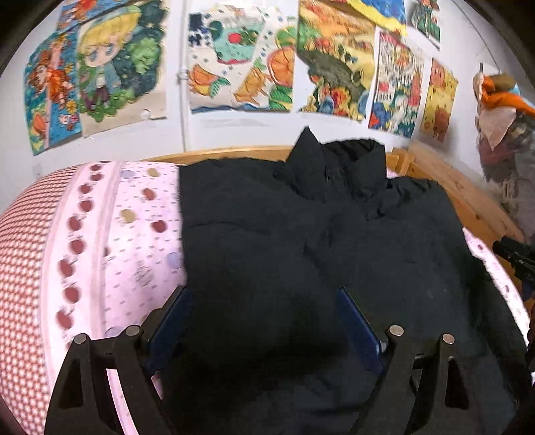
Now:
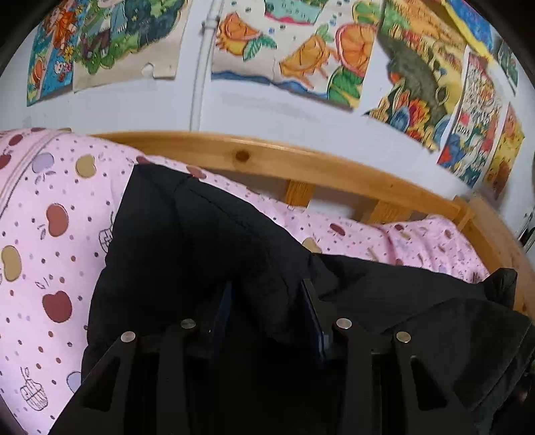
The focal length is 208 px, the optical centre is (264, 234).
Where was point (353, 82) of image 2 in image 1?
[285, 92]
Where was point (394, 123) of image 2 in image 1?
[322, 110]
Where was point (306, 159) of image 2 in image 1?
[265, 152]
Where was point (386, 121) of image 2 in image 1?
[316, 111]
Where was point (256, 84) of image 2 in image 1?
[222, 111]
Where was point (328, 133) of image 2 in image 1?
[277, 131]
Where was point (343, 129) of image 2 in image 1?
[286, 126]
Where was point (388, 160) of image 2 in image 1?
[325, 137]
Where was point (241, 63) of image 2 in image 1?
[209, 99]
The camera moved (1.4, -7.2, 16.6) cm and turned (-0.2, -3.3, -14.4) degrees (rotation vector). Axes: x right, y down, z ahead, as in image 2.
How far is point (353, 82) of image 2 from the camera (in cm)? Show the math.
Same point in image 1: (285, 92)
Lens distortion: too large to triangulate
Depth ≈ 26.1 cm
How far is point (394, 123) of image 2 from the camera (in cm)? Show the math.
Same point in image 1: (322, 110)
Lens distortion: too large to triangulate
Depth ≈ 30.8 cm
